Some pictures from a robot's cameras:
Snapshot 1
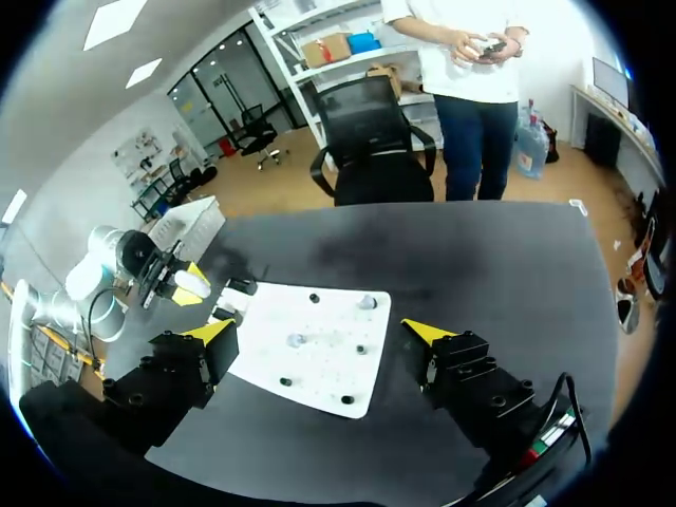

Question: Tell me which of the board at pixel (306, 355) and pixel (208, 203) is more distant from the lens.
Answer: Pixel (208, 203)

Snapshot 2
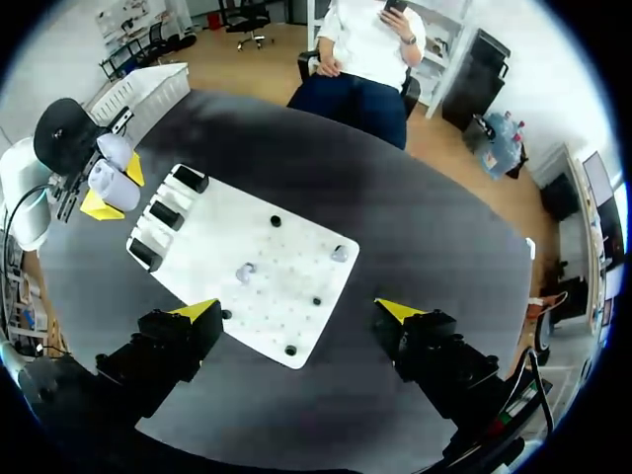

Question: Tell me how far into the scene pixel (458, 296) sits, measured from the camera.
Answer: 0.217 meters

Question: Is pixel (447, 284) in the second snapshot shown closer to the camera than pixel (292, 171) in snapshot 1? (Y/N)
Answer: Y

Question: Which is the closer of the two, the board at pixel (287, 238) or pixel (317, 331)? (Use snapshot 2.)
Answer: Pixel (317, 331)

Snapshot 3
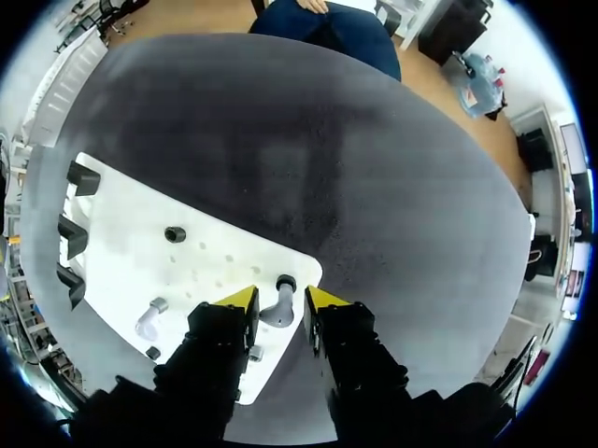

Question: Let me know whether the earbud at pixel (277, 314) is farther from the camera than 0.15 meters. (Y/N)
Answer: N

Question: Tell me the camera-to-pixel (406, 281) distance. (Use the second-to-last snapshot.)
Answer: 0.227 meters

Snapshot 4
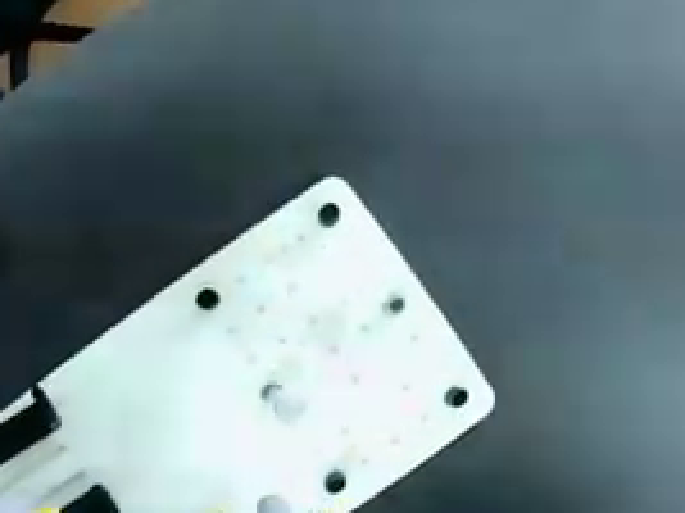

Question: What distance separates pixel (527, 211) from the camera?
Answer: 0.316 meters

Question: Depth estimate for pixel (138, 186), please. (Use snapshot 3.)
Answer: 0.125 meters

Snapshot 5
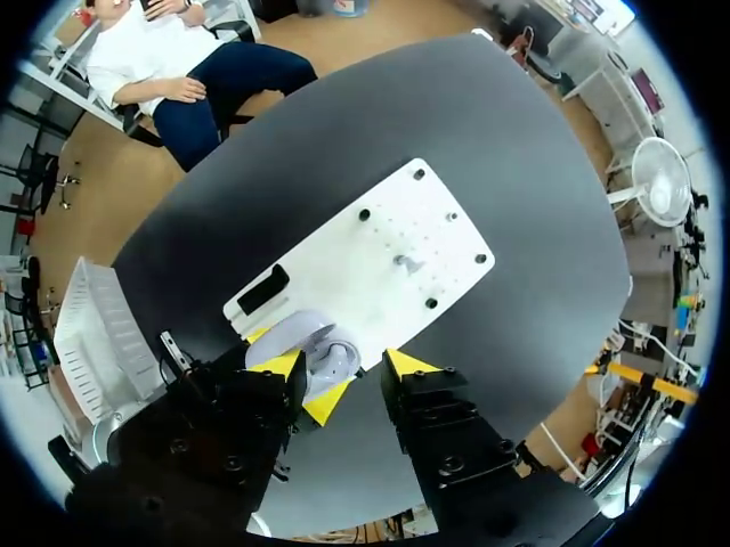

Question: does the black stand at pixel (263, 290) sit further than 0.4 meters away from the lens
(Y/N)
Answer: N

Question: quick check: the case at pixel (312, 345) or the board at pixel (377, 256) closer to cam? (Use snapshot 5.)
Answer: The case

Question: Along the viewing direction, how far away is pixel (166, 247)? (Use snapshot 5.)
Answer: 0.265 meters

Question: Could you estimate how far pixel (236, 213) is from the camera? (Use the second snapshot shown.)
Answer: 0.249 meters

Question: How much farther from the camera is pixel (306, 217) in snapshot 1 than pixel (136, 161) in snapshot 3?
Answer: 0.324 meters

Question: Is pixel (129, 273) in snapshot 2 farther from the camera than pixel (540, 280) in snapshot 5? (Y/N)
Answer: N

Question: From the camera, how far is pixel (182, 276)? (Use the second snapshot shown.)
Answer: 0.221 meters

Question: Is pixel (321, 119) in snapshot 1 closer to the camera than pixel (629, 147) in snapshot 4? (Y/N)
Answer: N

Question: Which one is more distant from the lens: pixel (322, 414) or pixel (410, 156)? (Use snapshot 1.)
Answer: Pixel (410, 156)

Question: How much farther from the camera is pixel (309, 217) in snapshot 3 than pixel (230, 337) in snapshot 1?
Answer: 0.037 meters

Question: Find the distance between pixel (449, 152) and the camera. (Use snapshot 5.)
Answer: 0.265 meters

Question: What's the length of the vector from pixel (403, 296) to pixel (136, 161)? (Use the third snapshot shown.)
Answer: 0.252 meters

